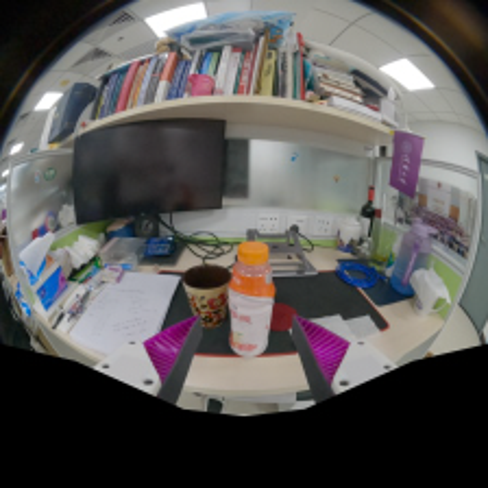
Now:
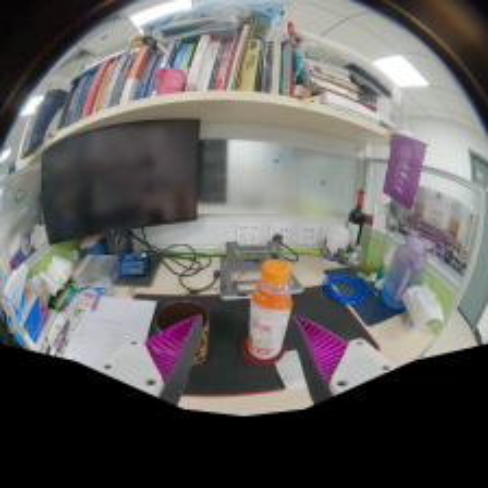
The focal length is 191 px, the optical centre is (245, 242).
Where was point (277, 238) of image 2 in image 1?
[294, 228]
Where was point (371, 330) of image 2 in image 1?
[381, 310]
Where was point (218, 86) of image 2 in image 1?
[242, 91]
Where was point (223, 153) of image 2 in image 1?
[245, 151]
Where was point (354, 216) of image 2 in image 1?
[365, 211]
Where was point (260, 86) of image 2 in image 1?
[277, 91]
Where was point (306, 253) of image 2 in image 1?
[321, 245]
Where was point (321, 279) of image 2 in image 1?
[334, 266]
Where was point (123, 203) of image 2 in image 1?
[154, 190]
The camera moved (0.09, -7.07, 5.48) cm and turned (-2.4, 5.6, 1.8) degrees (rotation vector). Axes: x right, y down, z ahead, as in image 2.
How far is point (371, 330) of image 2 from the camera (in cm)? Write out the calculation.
Same point in image 1: (381, 310)
Lens distortion: too large to triangulate
Estimated depth: about 35.4 cm
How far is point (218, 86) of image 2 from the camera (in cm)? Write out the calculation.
Same point in image 1: (242, 91)
Lens distortion: too large to triangulate
Estimated depth: about 32.4 cm
